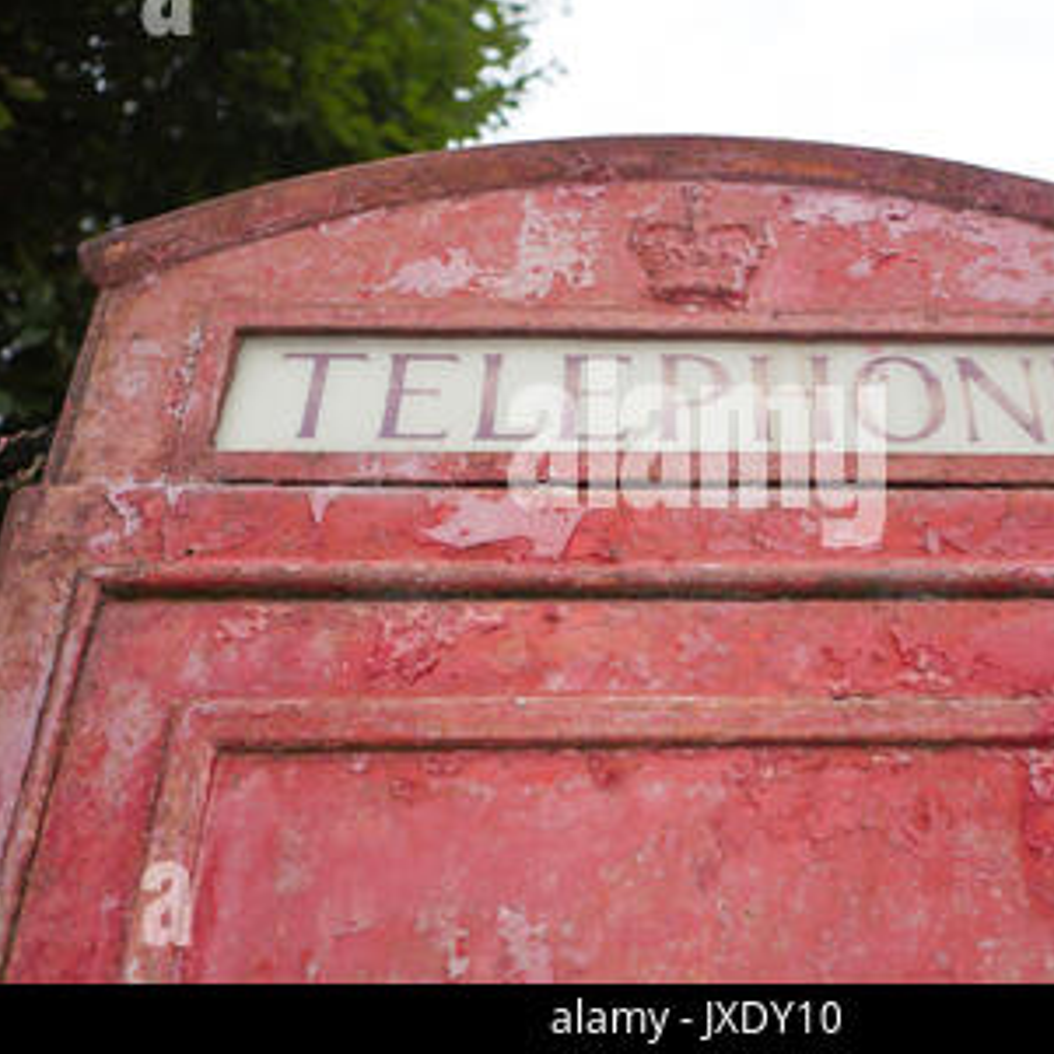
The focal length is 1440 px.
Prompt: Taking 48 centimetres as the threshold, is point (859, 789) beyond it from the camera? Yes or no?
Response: yes

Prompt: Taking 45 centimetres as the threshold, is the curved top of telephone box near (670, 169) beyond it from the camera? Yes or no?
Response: yes

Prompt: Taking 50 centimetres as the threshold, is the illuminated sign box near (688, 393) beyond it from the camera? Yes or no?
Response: yes

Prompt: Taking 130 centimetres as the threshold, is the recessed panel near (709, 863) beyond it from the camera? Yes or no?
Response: no

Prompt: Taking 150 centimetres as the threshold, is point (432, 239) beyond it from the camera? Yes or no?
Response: no

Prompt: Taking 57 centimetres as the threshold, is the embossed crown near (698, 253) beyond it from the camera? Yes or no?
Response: yes

